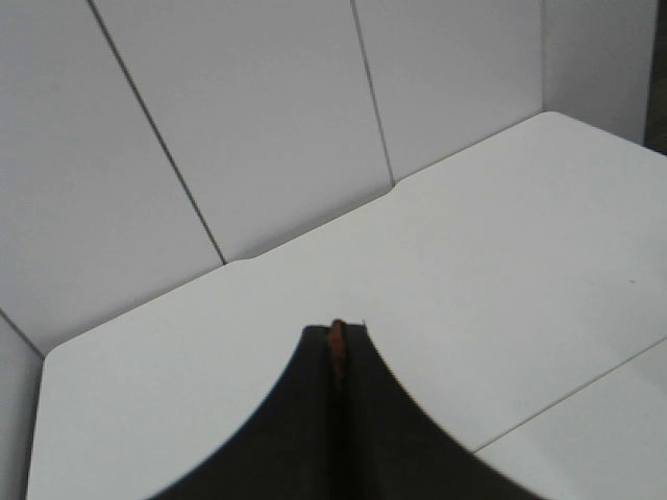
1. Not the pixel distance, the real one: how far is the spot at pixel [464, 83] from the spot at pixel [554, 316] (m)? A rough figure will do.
0.54 meters
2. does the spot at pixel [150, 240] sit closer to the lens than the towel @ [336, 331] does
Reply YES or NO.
NO
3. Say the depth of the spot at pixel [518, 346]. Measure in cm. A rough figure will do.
72 centimeters
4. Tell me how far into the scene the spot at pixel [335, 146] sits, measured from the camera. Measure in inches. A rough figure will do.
40 inches
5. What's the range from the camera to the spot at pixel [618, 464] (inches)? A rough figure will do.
23 inches
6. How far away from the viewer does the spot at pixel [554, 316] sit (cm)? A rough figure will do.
75 centimeters
